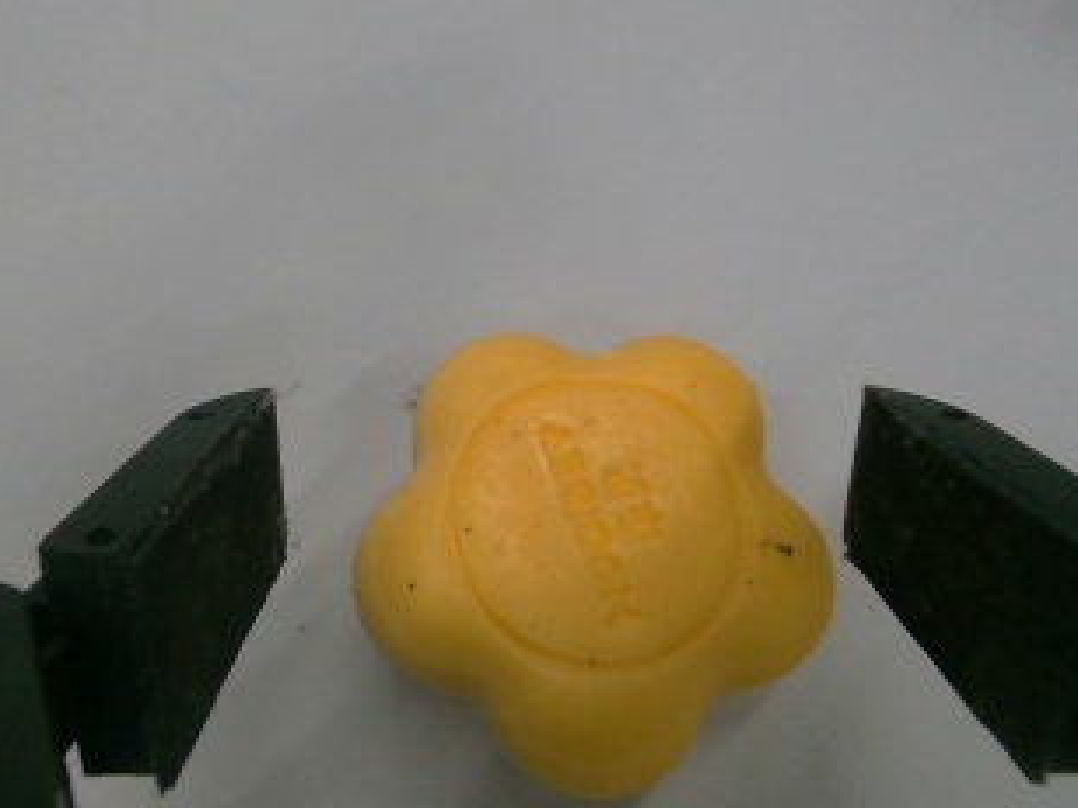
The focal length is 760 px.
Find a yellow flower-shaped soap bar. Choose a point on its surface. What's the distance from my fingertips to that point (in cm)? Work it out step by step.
Where the fingertips would meet: at (551, 439), depth ≈ 11.4 cm
Yellow flower-shaped soap bar: at (596, 564), depth ≈ 9.6 cm
Ahead = object depth - fingertip depth = 9.6 - 11.4 = -1.8 cm
Right of the fingertips ≈ 0.4 cm
Down from the fingertips ≈ 1.5 cm
Distance = sqrt(ahead^2 + right^2 + down^2) = sqrt((-1.8)^2 + 0.4^2 + 1.5^2) = 2.4 cm
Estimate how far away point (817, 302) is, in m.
0.152
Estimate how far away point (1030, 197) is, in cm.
16.3
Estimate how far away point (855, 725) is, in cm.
12.1
